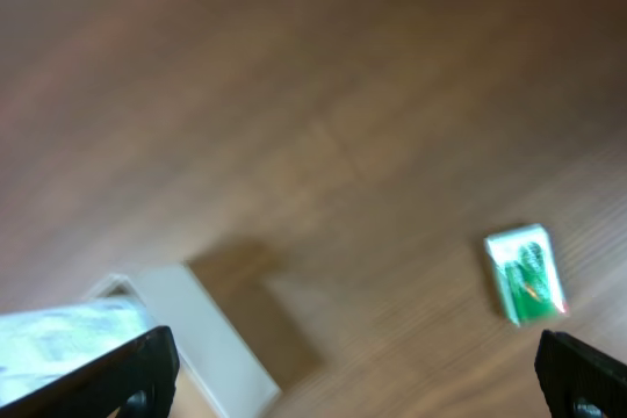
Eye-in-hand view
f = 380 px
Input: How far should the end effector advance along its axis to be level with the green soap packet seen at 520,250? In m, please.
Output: 0.265
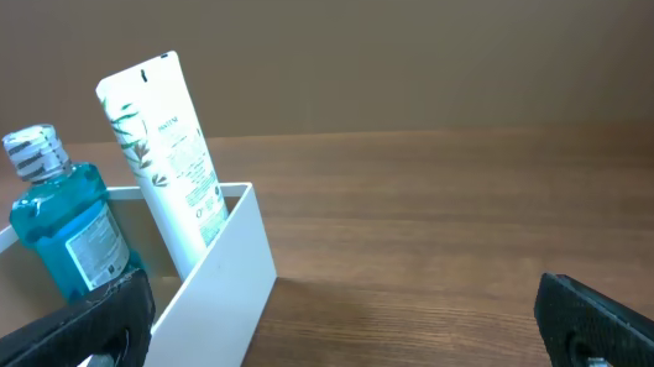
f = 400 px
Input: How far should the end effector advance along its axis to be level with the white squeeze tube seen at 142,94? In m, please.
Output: 0.165
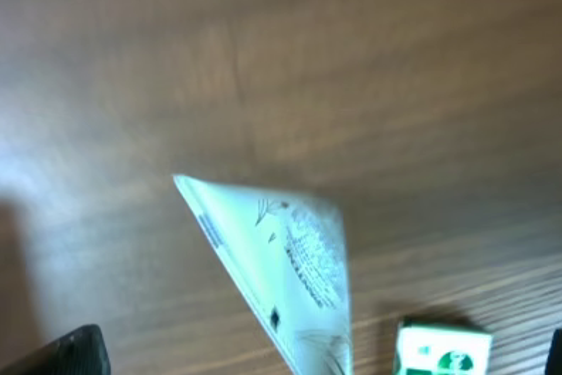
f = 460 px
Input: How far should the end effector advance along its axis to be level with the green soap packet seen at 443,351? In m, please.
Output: 0.149
